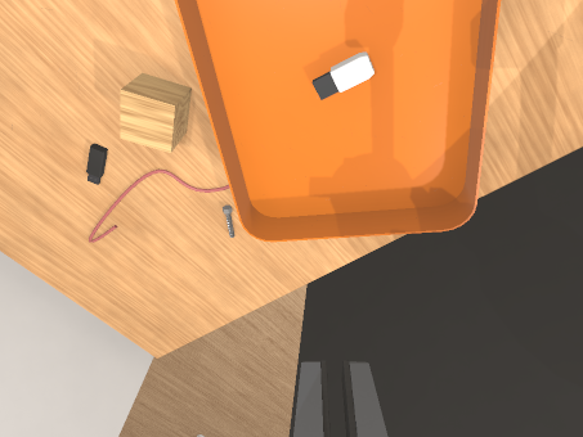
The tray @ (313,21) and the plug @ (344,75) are 4.9 centimetres apart.
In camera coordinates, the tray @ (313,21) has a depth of 34.2 centimetres.
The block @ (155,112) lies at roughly 35.8 centimetres from the camera.
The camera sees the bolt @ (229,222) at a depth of 46.6 centimetres.
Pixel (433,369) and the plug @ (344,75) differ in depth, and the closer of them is the plug @ (344,75).
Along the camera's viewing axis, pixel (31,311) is 57.4 centimetres out.
